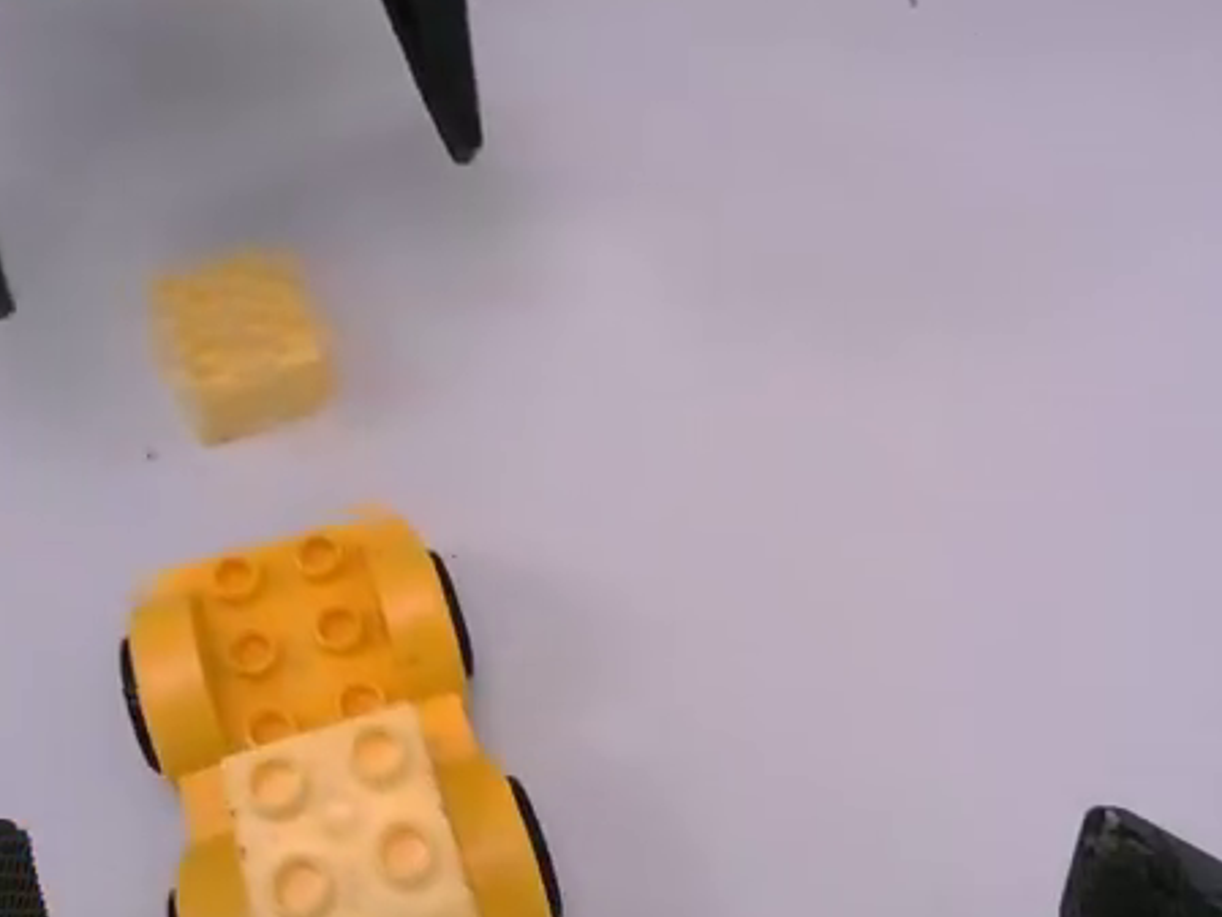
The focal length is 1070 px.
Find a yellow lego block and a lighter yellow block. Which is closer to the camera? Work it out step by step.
Yellow lego block: at (246, 355), depth ≈ 23.2 cm
Lighter yellow block: at (360, 899), depth ≈ 15.9 cm
Depths: 15.9 < 23.2
Answer: lighter yellow block
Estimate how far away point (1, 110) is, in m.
0.30
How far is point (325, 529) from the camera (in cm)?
21.2
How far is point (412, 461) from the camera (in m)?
0.24
